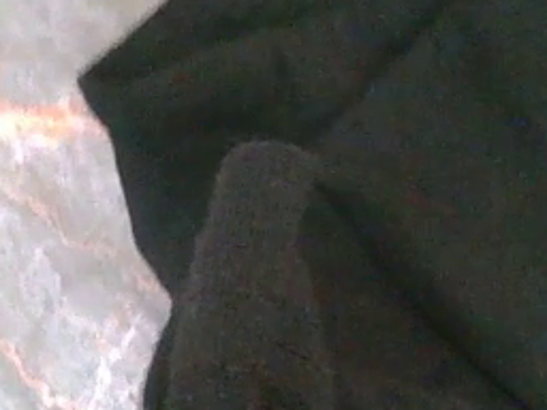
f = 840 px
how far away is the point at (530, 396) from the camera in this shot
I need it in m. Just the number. 0.218
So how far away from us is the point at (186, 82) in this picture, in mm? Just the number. 225
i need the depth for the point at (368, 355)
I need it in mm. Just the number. 219
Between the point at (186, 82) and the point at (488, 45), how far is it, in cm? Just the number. 8.1
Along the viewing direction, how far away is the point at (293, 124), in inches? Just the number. 9.0
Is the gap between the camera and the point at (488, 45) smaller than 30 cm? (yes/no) Yes.
